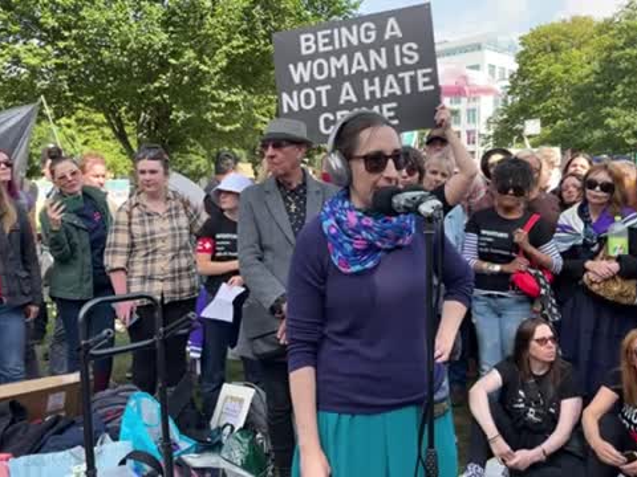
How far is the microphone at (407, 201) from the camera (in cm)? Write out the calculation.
Edges: (372, 199), (443, 204)
Physical span across the view ≈ 18.9 cm
Span in the image = √((443 - 372)² + (204 - 199)²) = 71 px
Focal length ≈ 700 px
Distance = focal length · physical span / span in the image = 700 · 18.9 / 71 = 186.3 cm
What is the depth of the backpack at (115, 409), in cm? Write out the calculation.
Edges: (123, 384), (101, 432)
Physical span across the view ≈ 31.1 cm
Span in the image = √((123 - 101)² + (432 - 384)²) = 53 px
Distance = focal length · physical span / span in the image = 700 · 31.1 / 53 = 410.8 cm
